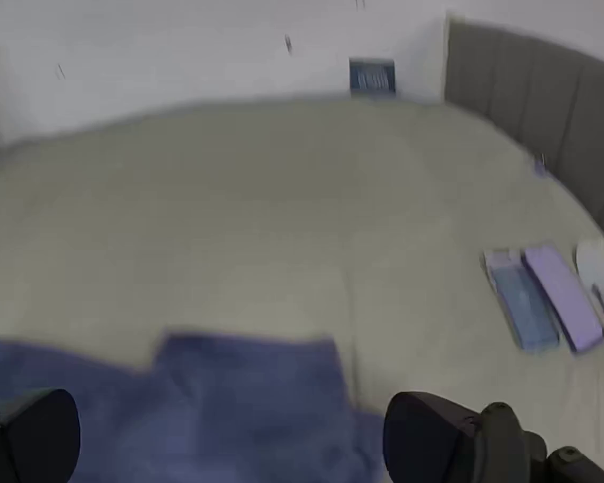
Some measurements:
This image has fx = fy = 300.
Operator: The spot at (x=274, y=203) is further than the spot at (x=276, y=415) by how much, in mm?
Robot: 238 millimeters
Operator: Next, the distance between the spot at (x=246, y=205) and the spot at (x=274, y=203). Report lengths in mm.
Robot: 44 millimeters
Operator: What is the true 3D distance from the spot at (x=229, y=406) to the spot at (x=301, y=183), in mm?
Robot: 383 millimeters
